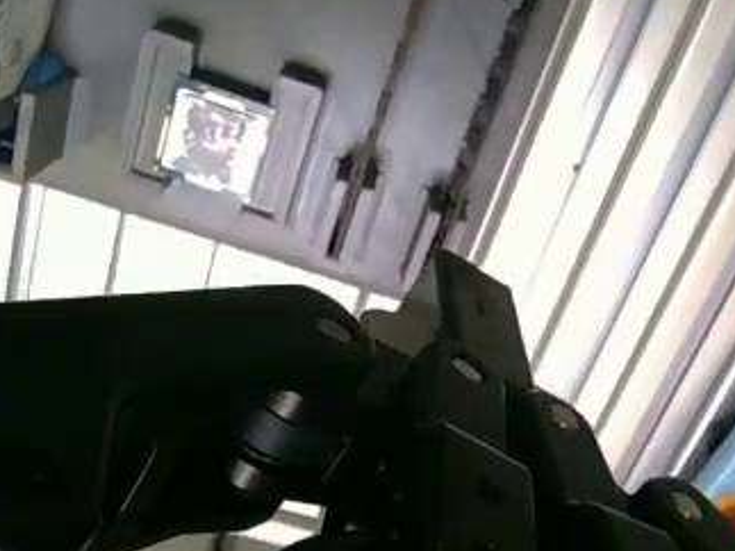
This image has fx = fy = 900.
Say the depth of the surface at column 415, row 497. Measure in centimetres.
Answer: 8.7 cm
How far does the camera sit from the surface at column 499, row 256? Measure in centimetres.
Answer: 36.5 cm
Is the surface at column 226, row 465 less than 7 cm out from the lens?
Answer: No
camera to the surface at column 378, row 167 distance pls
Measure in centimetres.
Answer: 34.4 cm
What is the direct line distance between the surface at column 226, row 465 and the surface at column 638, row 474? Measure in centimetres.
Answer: 33.5 cm
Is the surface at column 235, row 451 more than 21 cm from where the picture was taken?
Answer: No
